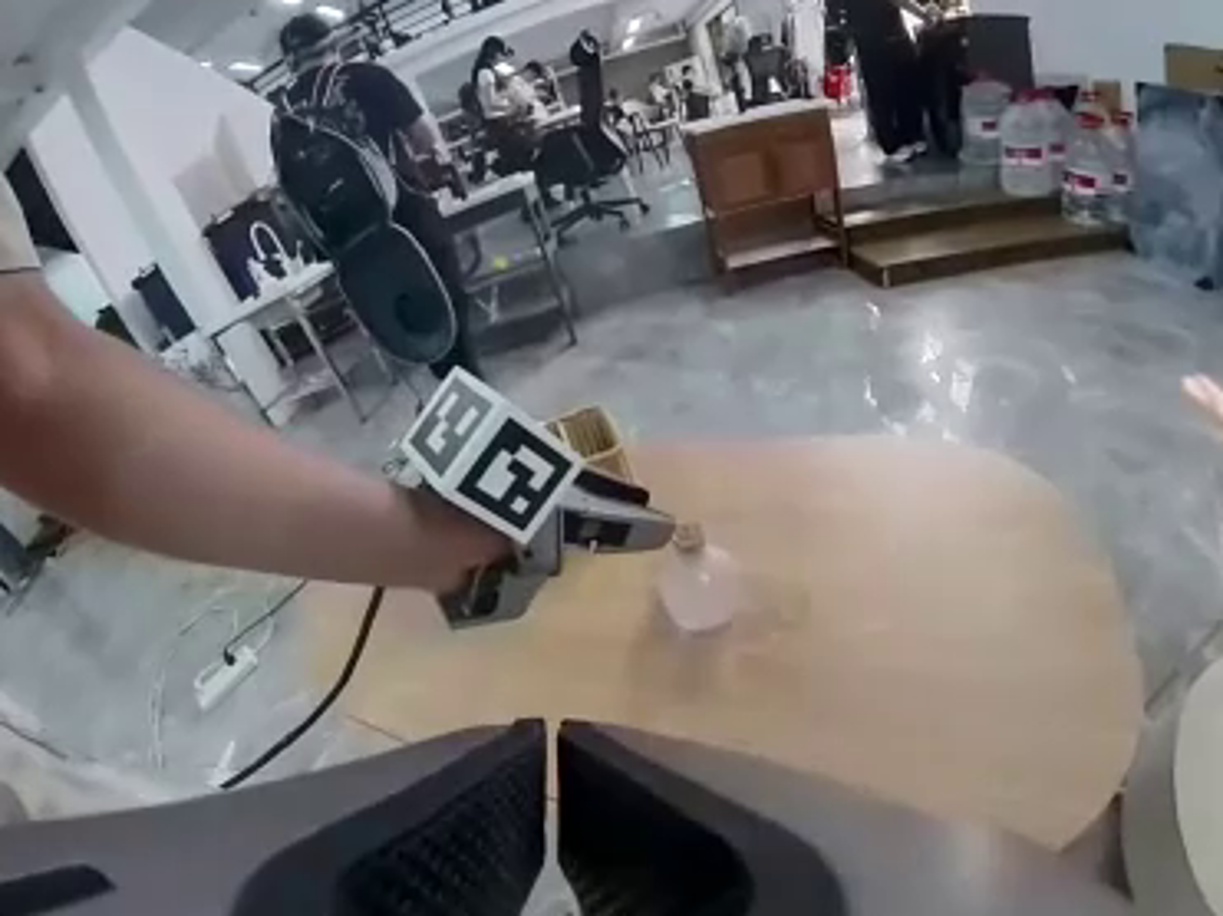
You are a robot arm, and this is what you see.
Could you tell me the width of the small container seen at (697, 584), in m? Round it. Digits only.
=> 0.08
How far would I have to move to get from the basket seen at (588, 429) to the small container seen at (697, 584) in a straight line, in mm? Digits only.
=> 314
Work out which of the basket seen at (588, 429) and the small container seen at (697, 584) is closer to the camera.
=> small container
